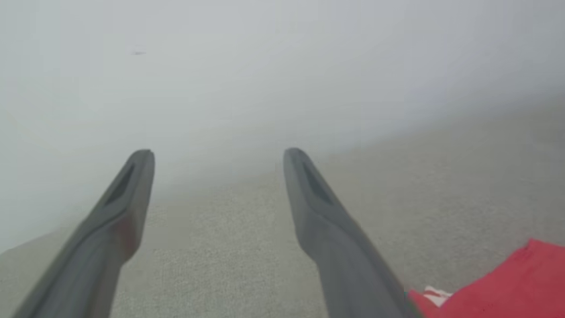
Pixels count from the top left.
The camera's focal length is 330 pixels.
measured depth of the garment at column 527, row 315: 10in
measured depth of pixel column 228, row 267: 12in
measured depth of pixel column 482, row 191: 14in
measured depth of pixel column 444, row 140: 18in
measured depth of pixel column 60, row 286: 2in
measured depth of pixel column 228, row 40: 19in
